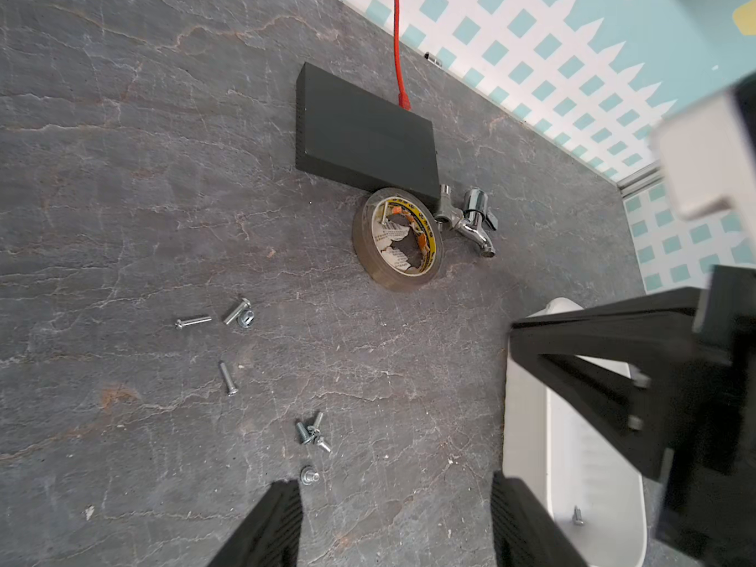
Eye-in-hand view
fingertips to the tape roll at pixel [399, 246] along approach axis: 12 inches.
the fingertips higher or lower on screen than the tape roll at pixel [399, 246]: Lower.
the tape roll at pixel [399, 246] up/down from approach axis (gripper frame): Down 2 inches.
